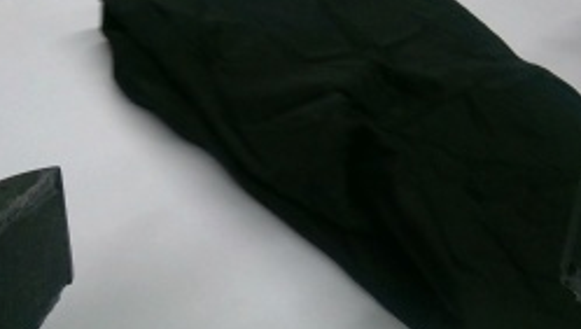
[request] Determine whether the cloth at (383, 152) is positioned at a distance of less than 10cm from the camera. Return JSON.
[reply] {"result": false}
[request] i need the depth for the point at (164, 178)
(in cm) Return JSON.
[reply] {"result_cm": 20.5}
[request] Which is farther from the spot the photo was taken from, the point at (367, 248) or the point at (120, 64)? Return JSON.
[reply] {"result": "point at (120, 64)"}
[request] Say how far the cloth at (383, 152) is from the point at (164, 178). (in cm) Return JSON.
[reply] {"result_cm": 9.6}
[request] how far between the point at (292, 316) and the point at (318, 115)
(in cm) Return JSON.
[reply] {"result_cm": 9.9}
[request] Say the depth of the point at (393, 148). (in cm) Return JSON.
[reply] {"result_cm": 23.0}
